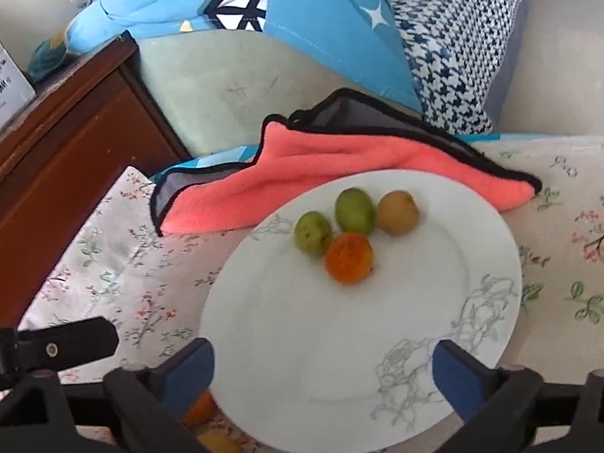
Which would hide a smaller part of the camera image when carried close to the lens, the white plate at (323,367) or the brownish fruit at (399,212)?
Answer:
the brownish fruit
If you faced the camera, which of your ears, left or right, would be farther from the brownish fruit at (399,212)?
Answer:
right
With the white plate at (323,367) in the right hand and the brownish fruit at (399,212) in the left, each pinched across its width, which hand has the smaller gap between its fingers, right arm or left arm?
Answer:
left arm
